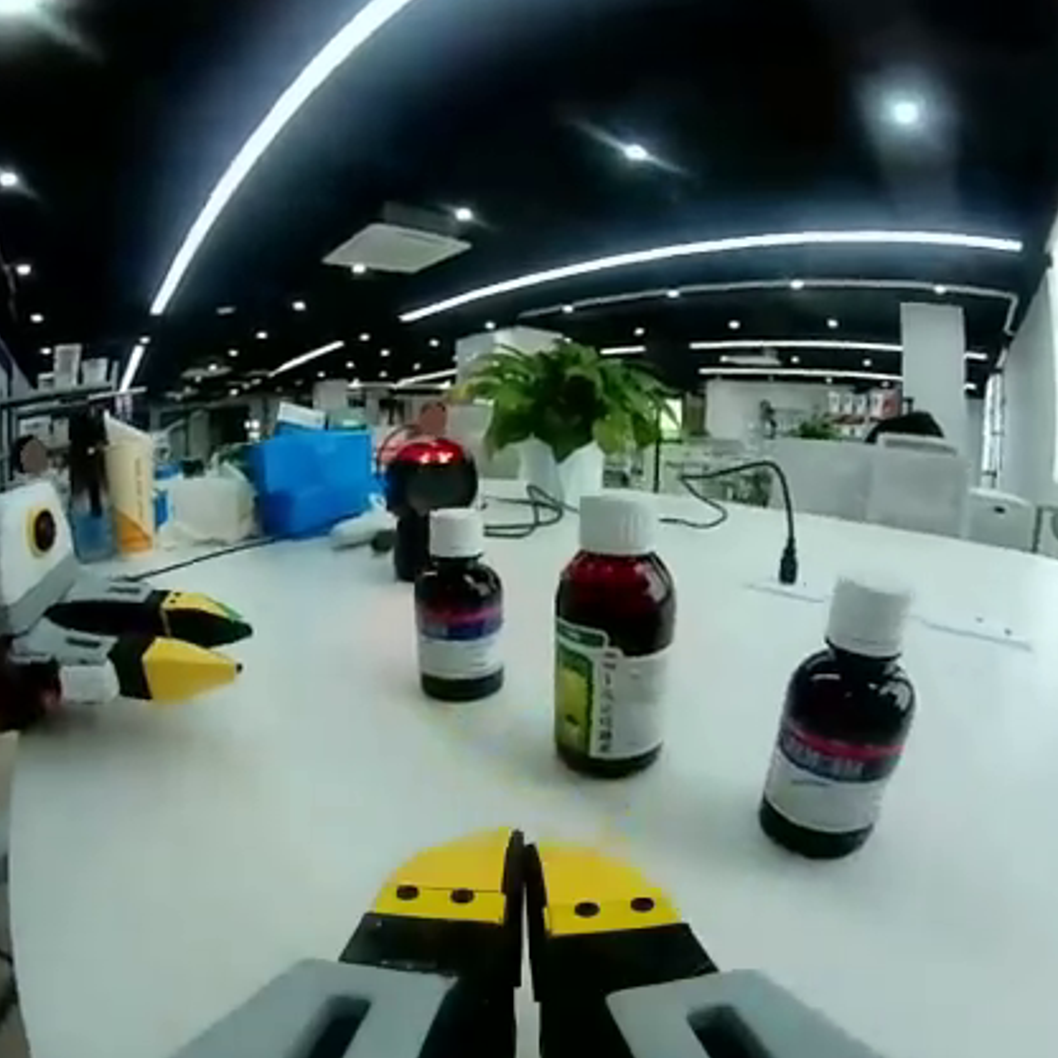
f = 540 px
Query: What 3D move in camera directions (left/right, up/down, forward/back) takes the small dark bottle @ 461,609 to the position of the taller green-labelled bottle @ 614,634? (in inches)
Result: right 2.7in; down 0.2in; back 3.0in
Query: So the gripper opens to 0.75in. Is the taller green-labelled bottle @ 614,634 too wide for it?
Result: yes
